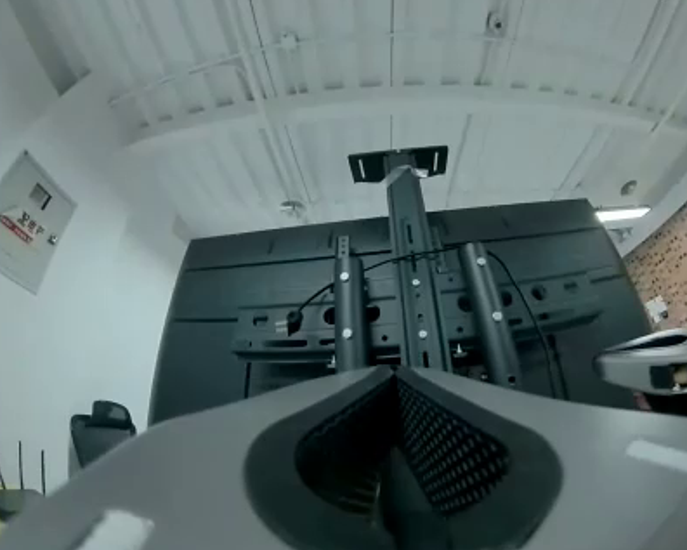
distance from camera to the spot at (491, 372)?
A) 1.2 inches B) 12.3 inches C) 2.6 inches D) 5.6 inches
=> B
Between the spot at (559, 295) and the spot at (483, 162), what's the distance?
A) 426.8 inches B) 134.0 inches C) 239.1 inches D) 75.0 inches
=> D
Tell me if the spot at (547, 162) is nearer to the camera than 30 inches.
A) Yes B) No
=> B
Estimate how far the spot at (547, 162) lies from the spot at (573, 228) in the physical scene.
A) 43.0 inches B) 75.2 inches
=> B
